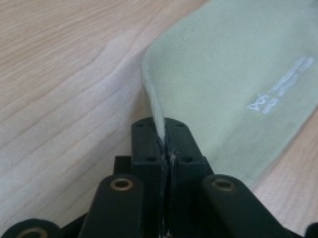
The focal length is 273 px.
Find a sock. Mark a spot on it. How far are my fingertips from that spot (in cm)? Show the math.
Where the fingertips would meet: at (154, 151), depth: about 11.4 cm
Sock: at (253, 63), depth: about 13.1 cm
Ahead = object depth - fingertip depth = 13.1 - 11.4 = 1.7 cm
Right of the fingertips: about 4.9 cm
Down from the fingertips: about -4.1 cm
Straight-line distance = sqrt(ahead^2 + right^2 + down^2) = sqrt(1.7^2 + 4.9^2 + (-4.1)^2) = 6.6 cm
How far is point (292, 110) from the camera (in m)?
0.122
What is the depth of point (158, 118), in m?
0.097
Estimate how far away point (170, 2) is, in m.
0.152
